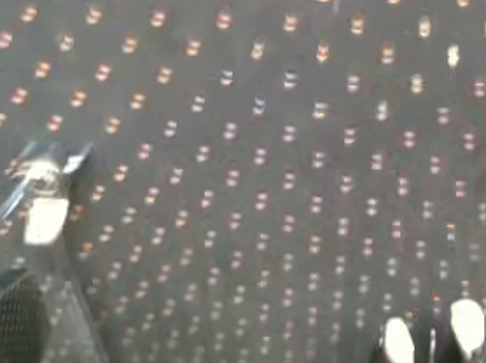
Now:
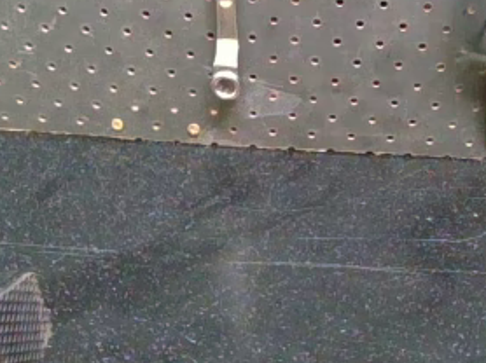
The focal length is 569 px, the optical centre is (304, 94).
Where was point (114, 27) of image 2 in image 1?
out of view
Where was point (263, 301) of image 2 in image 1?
out of view
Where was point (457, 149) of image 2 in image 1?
out of view
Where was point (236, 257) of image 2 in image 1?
out of view
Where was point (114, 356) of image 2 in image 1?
out of view
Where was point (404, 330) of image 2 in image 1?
out of view
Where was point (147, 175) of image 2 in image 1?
out of view
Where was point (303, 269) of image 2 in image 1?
out of view
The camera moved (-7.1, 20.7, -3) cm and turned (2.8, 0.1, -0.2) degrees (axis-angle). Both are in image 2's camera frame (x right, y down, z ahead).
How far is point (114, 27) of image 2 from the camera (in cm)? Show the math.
In image 1: out of view, so can't triangulate
Depth by eye ≈ 34.9 cm
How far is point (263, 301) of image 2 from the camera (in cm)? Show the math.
In image 1: out of view, so can't triangulate
Depth by eye ≈ 27.4 cm
